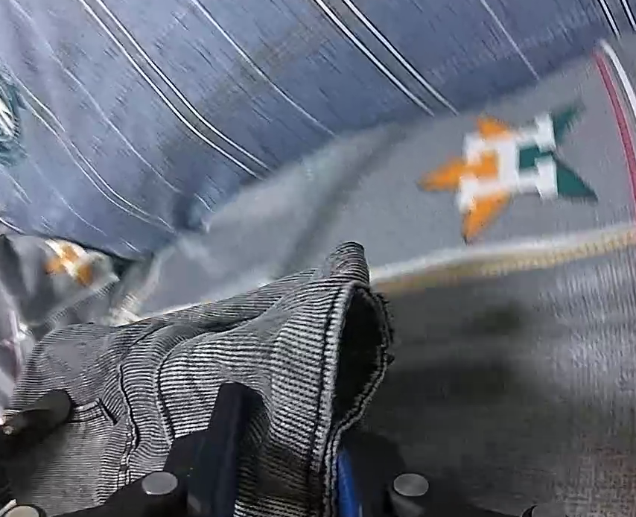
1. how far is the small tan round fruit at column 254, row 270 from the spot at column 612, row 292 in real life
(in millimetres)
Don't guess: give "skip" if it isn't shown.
skip
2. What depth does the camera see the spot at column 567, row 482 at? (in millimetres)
120
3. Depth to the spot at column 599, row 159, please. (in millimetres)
172
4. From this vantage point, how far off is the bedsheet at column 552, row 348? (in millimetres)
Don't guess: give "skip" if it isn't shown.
146
